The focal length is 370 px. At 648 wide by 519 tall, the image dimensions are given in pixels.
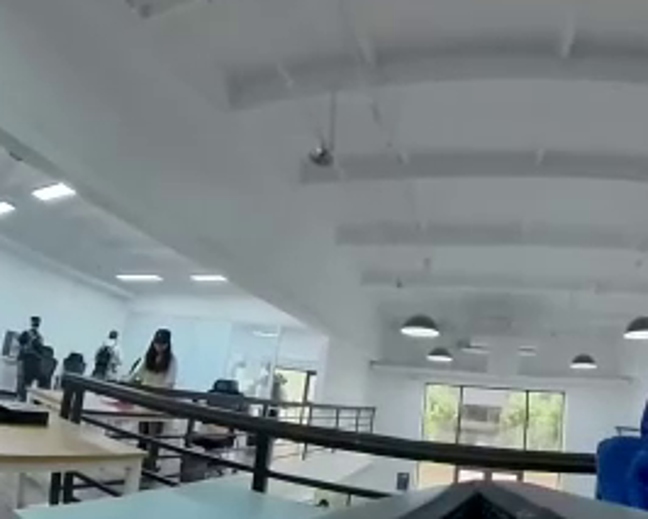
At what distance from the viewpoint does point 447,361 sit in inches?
259.61

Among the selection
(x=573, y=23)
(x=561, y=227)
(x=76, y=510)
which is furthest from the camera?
(x=561, y=227)

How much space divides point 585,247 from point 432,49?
352.2 centimetres

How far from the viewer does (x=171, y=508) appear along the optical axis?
914 mm

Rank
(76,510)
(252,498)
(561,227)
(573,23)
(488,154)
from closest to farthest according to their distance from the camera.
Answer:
(76,510)
(252,498)
(573,23)
(488,154)
(561,227)

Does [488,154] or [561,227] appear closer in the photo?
[488,154]

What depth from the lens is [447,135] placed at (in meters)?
3.588

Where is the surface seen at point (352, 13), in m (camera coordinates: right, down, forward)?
(0.152, -1.824, 2.492)

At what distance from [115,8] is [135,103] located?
0.724m

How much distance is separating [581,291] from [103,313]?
817.5cm

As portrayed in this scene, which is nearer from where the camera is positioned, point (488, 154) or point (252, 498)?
point (252, 498)

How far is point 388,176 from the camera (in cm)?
418.2

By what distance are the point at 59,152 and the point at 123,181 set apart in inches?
20.48

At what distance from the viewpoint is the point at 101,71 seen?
7.586 ft

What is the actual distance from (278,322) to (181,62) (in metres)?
3.880

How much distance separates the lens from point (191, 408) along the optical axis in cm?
170.4

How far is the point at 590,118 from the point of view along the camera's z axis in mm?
2793

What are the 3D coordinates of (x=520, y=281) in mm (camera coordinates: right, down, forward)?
(3193, 311, 5434)

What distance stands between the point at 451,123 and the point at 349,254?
10.459ft

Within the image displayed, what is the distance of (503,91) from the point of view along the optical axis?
9.381 feet

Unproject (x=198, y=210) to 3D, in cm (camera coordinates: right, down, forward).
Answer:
(-111.9, -44.1, 328.0)

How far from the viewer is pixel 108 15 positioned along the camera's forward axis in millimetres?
2279

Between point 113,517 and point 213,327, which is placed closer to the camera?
point 113,517
